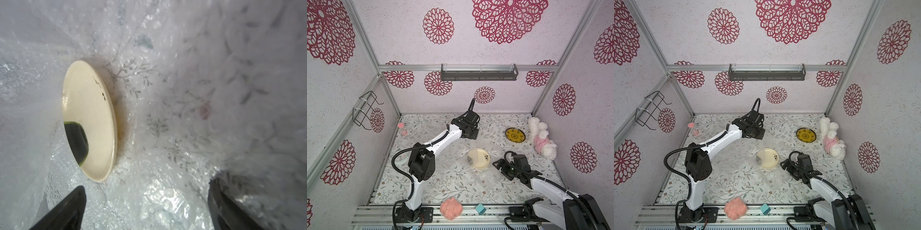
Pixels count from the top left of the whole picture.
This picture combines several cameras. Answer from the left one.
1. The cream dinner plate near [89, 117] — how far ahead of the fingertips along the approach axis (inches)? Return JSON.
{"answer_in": 5}
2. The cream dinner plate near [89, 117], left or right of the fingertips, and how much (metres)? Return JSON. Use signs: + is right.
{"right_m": -0.09}
